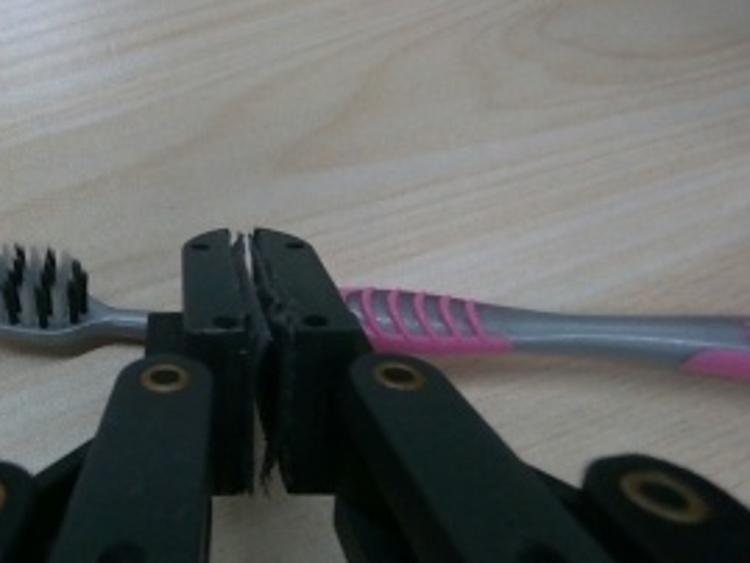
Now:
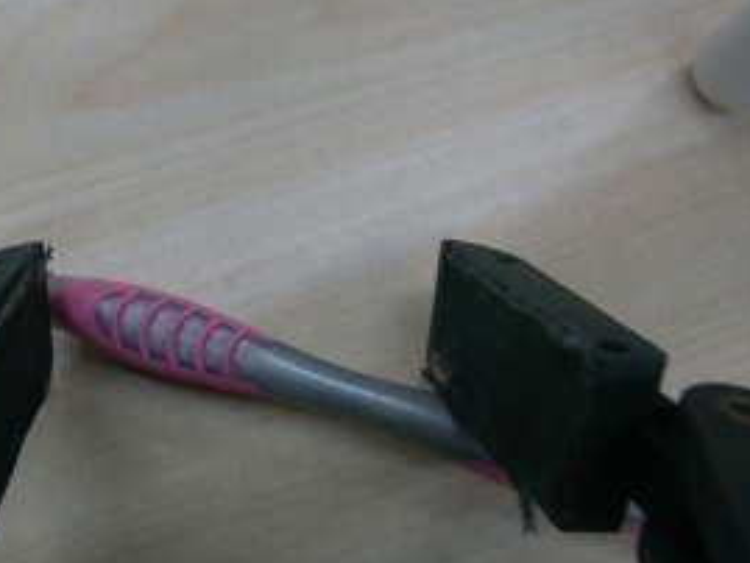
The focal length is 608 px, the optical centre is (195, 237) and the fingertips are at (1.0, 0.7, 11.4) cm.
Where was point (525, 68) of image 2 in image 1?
[670, 146]
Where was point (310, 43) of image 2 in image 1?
[480, 123]
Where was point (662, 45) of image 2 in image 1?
out of view
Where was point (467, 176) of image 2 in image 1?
[646, 232]
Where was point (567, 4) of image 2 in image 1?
[689, 98]
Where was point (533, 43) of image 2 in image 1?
[670, 127]
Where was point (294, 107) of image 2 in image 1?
[479, 174]
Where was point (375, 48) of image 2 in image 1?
[537, 129]
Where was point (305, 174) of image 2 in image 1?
[503, 229]
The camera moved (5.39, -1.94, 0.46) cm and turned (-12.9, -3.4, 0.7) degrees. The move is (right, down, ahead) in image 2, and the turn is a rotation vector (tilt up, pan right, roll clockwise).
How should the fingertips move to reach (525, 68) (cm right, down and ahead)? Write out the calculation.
Match in image 1: (670, 146)
Lens distortion: small
Corrected for the turn = (670, 146) rotated by (12.9, 3.4, -0.7) degrees = (763, -17)
Shift in x = 763 - 525 = 238 px
Pixels from centre = 763 - 195 = 568 px
Depth = (focal length * move right - pixels from centre * move ahead) / shift = (608 * 5.39 - 568 * 0.46) / 238 = (3277.12 - 261.28) / 238 = 3015.84 / 238 = 12.7 cm
Right of the camera = (x - centre x) * depth / focal length = (525 - 195) * 12.7 / 608 = 6.9 cm
Down from the camera = (y - centre y) * depth / focal length = (68 - 237) * 12.7 / 608 = -3.5 cm
From the fingertips = (right, down, depth) - fingertips = (6.9, -3.5, 12.7) - (1.0, 0.7, 11.4) = (5.9, -4.2, 1.3) cm
If I closed now, would that point be between the fingertips? no
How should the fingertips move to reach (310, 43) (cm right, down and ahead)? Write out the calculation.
Match in image 1: (480, 123)
Lens distortion: small
Corrected for the turn = (480, 123) rotated by (12.9, 3.4, -0.7) degrees = (546, -38)
Shift in x = 546 - 310 = 236 px
Pixels from centre = 546 - 195 = 351 px
Depth = (focal length * move right - pixels from centre * move ahead) / shift = (608 * 5.39 - 351 * 0.46) / 236 = (3277.12 - 161.46) / 236 = 3115.66 / 236 = 13.2 cm
Right of the camera = (x - centre x) * depth / focal length = (310 - 195) * 13.2 / 608 = 2.5 cm
Down from the camera = (y - centre y) * depth / focal length = (43 - 237) * 13.2 / 608 = -4.2 cm
From the fingertips = (right, down, depth) - fingertips = (2.5, -4.2, 13.2) - (1.0, 0.7, 11.4) = (1.5, -4.9, 1.8) cm
If I closed now, would that point be between the fingertips? no
